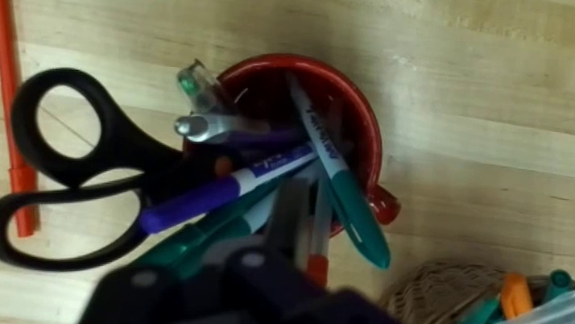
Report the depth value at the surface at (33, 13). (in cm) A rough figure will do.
35

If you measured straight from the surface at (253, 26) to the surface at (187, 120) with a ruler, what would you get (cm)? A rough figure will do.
14

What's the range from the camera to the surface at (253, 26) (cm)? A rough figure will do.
35

